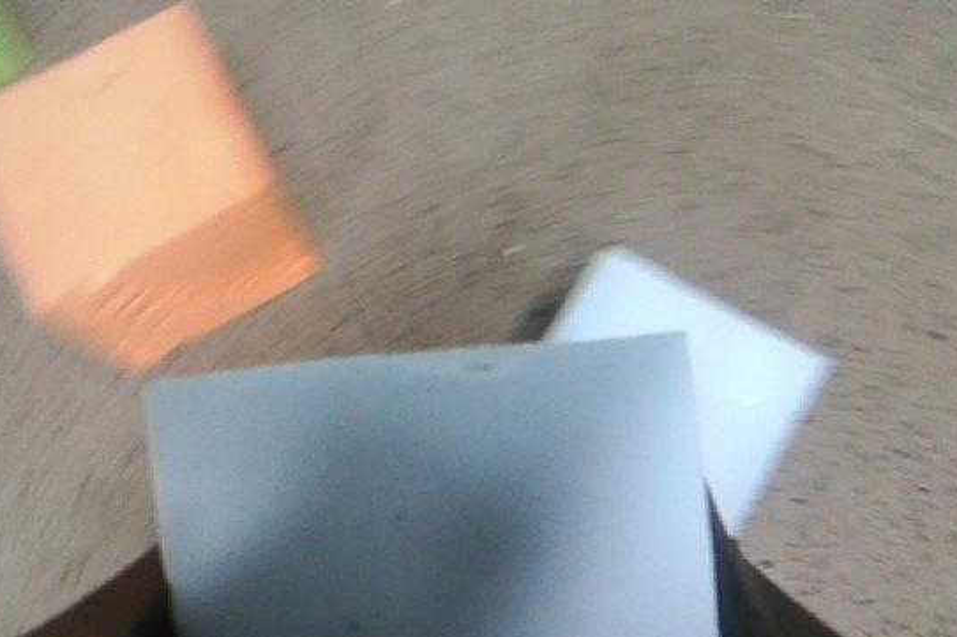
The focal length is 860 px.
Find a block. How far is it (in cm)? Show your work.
Position in the image: (145, 224)
Edge pixels: (63, 62), (199, 336)
Size in pixels = sqrt((199 - 63)**2 + (336 - 62)**2) = 306 px
Actual size ~ 8.2 cm
Depth = focal length * actual size / size in pixels = 860 * 8.2 / 306 = 23.0 cm
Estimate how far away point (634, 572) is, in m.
0.093
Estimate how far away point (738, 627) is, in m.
0.095
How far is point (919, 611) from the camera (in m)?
0.243
